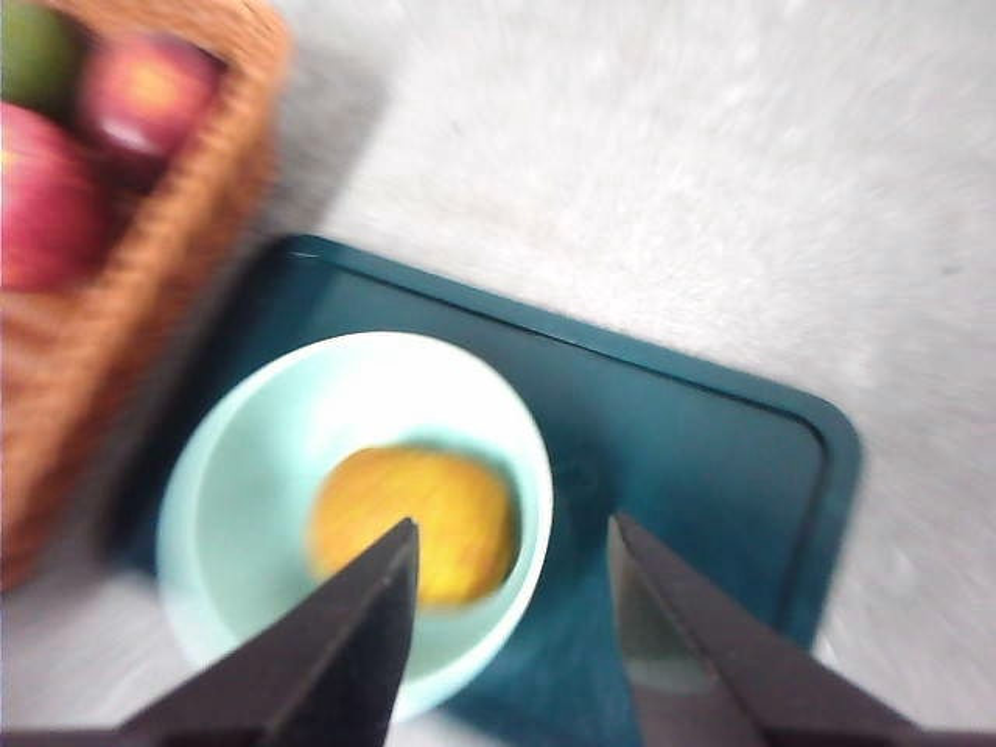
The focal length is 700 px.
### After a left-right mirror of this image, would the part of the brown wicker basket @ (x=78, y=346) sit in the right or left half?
Right

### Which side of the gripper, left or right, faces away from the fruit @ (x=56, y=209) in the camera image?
Right

